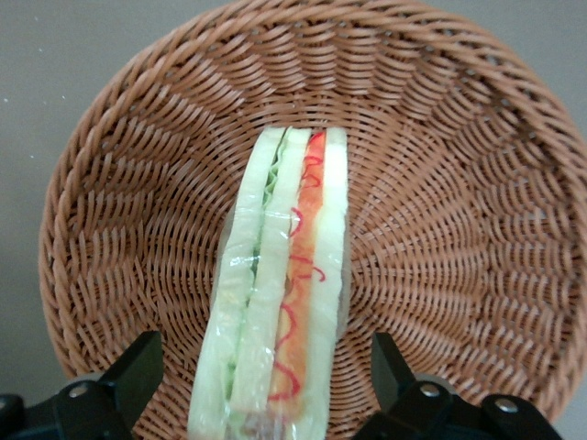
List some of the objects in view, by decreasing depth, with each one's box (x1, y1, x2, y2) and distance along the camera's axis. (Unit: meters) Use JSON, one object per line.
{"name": "brown wicker basket", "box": [39, 0, 587, 439], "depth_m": 0.218}
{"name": "packaged sandwich", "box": [188, 127, 349, 440], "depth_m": 0.133}

